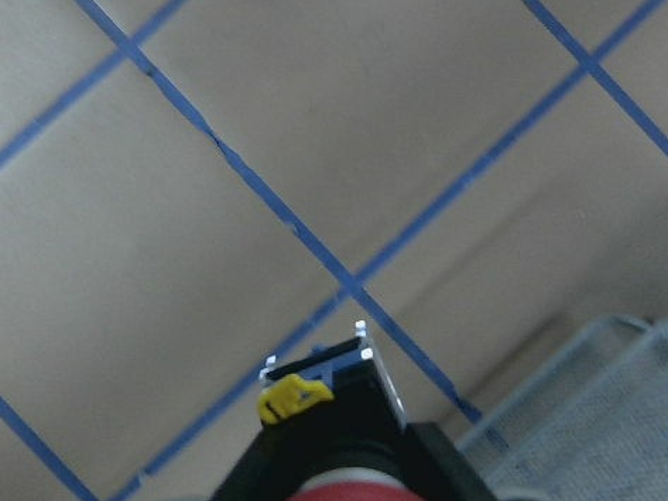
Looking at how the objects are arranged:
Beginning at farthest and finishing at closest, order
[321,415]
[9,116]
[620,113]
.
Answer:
[620,113]
[9,116]
[321,415]

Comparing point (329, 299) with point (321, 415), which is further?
point (329, 299)

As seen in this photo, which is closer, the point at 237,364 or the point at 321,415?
the point at 321,415

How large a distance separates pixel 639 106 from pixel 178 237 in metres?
0.35

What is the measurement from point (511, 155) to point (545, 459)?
0.22 metres

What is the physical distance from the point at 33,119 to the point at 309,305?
0.781 ft

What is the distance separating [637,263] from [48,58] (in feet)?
1.47

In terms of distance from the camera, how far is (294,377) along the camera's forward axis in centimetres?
15.8

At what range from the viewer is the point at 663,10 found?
488 millimetres

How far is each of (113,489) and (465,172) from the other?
33.6cm

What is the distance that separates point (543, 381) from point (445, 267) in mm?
106

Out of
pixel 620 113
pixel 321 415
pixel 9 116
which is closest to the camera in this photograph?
pixel 321 415

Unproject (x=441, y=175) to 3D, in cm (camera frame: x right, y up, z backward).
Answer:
(7.7, 5.4, -47.7)

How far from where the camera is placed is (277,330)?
1.539ft

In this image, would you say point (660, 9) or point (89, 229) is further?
point (660, 9)

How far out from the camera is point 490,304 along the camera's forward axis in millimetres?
481

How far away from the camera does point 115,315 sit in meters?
0.46

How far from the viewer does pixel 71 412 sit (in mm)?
459

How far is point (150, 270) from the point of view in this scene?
0.46m

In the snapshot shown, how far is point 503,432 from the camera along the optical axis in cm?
47.7

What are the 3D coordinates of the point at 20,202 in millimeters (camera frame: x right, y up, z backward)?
(-222, 34, -454)

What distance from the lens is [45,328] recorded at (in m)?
0.46

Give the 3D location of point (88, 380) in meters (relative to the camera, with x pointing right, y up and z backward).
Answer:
(-0.174, -0.092, -0.459)
